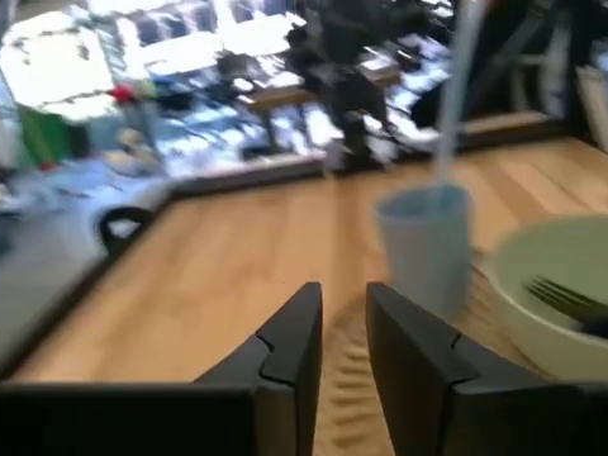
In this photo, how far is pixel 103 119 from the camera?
4559 mm

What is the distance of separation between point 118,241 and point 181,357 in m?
0.328

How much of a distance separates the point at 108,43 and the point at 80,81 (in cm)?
52.9

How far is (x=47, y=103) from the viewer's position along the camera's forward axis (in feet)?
14.810

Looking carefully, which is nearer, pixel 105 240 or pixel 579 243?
pixel 579 243

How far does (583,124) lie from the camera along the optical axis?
67.4 centimetres

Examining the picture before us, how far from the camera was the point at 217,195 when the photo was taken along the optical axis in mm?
813

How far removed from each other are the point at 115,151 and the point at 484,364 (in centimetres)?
517.0

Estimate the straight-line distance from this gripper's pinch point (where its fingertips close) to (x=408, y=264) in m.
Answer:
0.231

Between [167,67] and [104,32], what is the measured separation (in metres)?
0.719

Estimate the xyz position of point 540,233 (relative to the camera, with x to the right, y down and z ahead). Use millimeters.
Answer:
(188, 5, 323)

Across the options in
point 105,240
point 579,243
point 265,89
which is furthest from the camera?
point 265,89

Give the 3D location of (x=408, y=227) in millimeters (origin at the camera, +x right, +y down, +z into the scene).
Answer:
(79, 0, 310)

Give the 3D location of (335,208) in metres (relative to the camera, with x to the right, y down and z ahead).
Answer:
(0.048, -0.030, 0.640)

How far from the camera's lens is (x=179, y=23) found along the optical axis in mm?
4212

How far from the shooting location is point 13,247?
3.478 metres

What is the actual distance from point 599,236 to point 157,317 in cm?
43.7

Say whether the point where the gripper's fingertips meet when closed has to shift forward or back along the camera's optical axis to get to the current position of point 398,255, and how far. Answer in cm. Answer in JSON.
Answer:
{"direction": "forward", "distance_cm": 22.1}

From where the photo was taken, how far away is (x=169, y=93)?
444.1cm

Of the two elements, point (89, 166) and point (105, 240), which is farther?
point (89, 166)

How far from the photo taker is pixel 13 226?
3.922 meters

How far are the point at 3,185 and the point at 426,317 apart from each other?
16.687 feet

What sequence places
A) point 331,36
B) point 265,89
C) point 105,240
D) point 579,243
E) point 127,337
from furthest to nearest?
1. point 265,89
2. point 105,240
3. point 331,36
4. point 127,337
5. point 579,243

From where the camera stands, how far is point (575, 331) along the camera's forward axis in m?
0.271

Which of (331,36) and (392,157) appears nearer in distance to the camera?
(331,36)

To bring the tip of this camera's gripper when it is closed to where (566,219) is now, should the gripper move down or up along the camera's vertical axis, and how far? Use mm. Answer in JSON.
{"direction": "up", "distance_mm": 27}

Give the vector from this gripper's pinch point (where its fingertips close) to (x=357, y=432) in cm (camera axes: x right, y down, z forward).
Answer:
(2.6, 12.2, 17.3)
